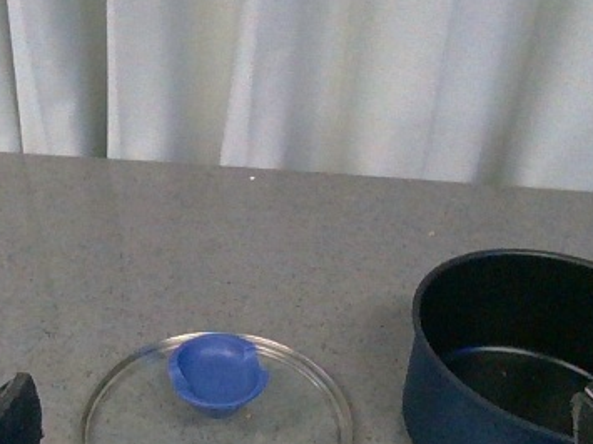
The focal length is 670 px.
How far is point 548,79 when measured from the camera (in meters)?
0.699

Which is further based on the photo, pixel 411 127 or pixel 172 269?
pixel 411 127

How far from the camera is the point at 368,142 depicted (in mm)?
743

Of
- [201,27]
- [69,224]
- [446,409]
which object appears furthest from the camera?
[201,27]

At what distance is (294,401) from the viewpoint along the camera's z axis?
0.435 m

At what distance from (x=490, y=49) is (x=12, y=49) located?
49.5 cm

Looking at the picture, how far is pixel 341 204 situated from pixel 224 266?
169mm

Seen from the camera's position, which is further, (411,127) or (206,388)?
(411,127)

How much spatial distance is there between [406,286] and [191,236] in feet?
0.662

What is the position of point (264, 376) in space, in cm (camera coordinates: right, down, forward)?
(-1.8, 8.9, 37.8)

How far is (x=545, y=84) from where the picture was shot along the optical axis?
2.305ft

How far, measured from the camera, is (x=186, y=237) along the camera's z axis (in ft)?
2.021

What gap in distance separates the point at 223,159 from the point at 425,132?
222 mm

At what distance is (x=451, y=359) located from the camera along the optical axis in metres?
0.475

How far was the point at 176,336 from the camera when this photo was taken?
1.556 ft

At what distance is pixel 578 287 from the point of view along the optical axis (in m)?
0.448

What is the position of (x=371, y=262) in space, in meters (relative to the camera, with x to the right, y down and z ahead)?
(0.065, 0.037, 0.595)

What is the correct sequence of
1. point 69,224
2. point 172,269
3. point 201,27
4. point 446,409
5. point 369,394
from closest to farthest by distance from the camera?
point 446,409 → point 369,394 → point 172,269 → point 69,224 → point 201,27

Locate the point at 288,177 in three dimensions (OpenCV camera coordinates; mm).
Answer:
(-10, -48, 744)

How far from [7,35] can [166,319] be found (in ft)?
1.303

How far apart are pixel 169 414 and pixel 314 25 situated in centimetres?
43.2

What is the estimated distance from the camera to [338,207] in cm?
68.7

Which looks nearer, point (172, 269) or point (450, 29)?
point (172, 269)
